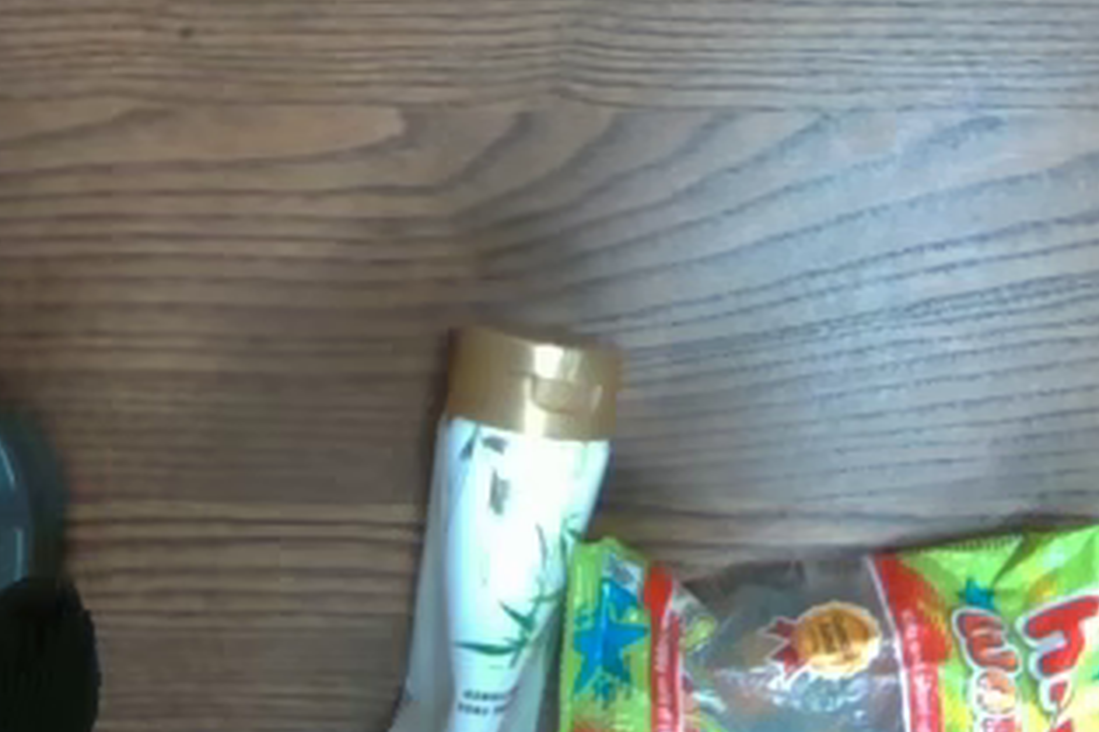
**How wide must the gripper open to fit around the gold cap? I need it in cm.**
2.7cm.

**Work out how long the gold cap is. I need it in cm.**
4.4cm.

**How far is the Haribo bag from where the picture was taken? I need it in cm.**
30.6cm.

**What's the camera's distance to the gold cap? I need it in cm.**
30.3cm.

